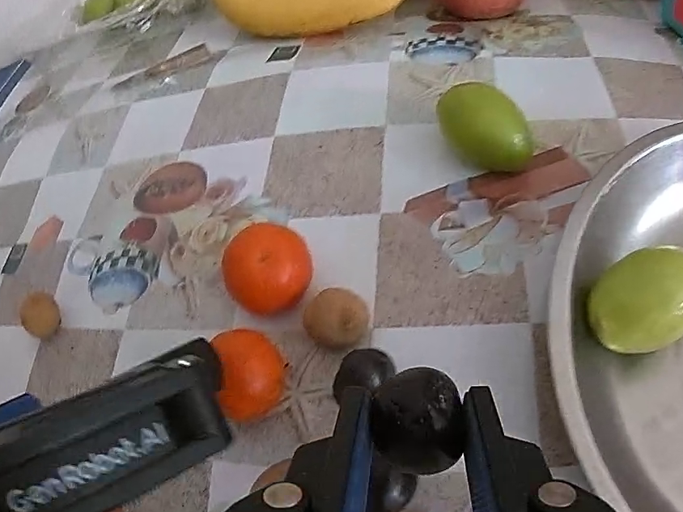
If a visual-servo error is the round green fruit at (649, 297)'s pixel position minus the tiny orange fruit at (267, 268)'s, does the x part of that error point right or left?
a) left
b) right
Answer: b) right
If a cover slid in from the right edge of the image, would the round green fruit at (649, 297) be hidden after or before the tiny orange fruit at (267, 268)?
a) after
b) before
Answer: b) before
